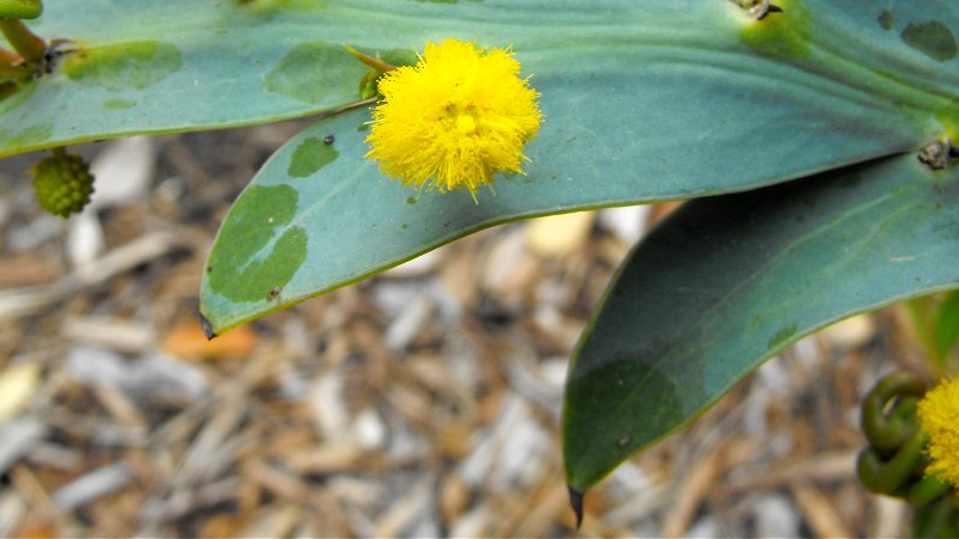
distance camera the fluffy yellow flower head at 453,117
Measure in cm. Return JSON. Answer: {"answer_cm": 10.1}
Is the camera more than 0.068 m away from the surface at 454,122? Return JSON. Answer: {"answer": true}
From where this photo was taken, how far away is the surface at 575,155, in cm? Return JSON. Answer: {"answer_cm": 10.8}
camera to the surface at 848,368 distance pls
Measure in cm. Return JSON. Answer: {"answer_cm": 19.9}
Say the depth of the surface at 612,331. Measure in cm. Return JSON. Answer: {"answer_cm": 11.7}
